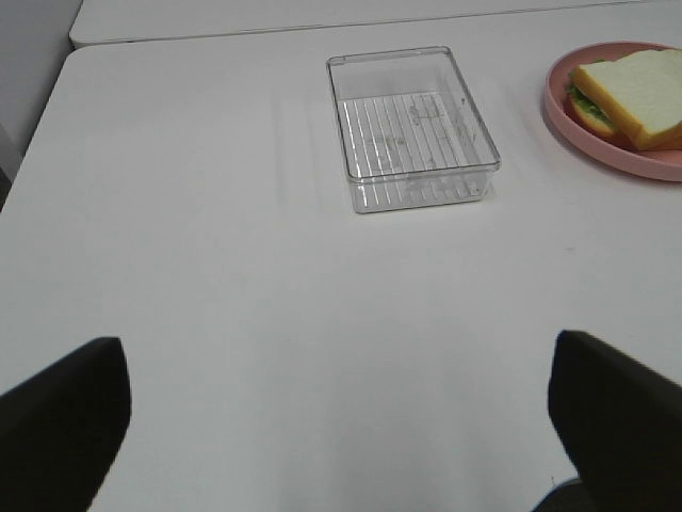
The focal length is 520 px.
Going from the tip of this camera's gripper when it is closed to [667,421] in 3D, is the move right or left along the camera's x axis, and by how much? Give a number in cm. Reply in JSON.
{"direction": "right", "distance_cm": 5.2}

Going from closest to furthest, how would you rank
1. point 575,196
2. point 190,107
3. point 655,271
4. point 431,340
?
point 431,340
point 655,271
point 575,196
point 190,107

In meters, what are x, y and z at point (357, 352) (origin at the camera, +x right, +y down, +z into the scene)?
(0.014, 0.089, 0.391)

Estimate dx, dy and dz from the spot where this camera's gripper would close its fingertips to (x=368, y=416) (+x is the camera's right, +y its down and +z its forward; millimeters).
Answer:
(20, 94, 239)

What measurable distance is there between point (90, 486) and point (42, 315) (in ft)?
1.209

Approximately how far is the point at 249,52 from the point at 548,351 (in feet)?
1.610

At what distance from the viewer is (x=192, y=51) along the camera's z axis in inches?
26.19

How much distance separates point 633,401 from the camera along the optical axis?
0.092 m

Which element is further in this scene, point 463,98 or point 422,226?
point 463,98

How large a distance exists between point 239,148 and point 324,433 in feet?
1.007

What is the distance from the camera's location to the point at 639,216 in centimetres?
47.0

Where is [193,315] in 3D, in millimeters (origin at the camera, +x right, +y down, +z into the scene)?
(-115, 65, 416)

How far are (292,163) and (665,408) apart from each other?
463mm

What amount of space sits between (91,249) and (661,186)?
519 mm

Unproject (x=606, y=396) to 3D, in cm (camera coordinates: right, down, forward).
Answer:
(5.0, 3.1, 9.9)

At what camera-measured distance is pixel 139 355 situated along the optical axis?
0.395 m

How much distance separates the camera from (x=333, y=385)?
14.74 inches

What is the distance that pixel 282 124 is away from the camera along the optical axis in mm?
568

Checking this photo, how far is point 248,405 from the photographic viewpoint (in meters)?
0.367

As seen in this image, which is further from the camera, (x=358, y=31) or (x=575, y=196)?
(x=358, y=31)

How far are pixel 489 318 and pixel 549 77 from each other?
11.73 inches

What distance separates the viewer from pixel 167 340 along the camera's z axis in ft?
1.321

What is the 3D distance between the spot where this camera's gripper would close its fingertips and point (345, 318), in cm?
29.1

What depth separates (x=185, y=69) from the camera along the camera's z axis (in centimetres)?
63.9

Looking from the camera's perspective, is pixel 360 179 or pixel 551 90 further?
pixel 551 90

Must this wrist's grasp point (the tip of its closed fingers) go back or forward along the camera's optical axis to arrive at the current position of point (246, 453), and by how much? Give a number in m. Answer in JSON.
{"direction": "forward", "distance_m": 0.226}

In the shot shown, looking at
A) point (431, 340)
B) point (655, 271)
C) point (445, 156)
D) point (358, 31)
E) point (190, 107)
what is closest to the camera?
point (431, 340)
